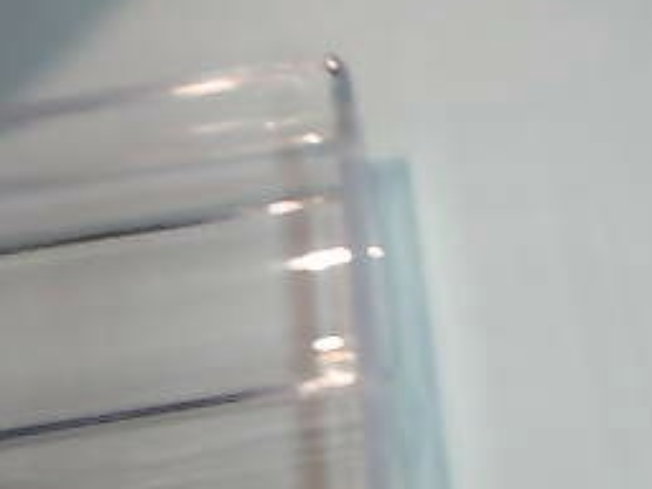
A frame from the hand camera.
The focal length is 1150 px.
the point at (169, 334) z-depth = 16.8 cm.
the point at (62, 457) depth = 16.2 cm.
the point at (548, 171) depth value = 16.9 cm.
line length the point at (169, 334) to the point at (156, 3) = 6.3 cm.
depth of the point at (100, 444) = 16.1 cm.
